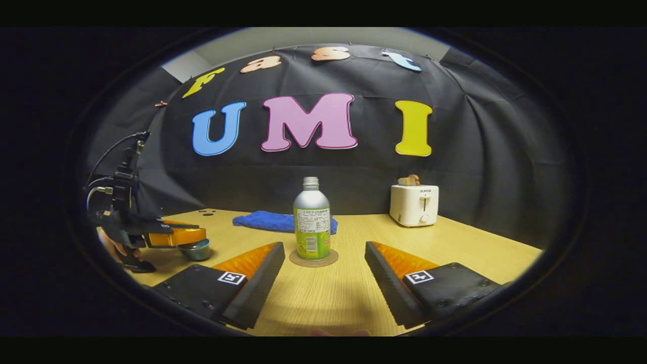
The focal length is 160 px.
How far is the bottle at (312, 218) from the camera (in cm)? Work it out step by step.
Real span ~ 6.5 cm
Endpoints: (294, 219), (331, 217)
Span in the image = sqrt((331 - 294)**2 + (219 - 217)**2) = 37 px
Depth = focal length * real span / span in the image = 160 * 6.5 / 37 = 28.1 cm
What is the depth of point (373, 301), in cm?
16.2
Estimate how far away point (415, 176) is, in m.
0.515
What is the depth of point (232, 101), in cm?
55.7
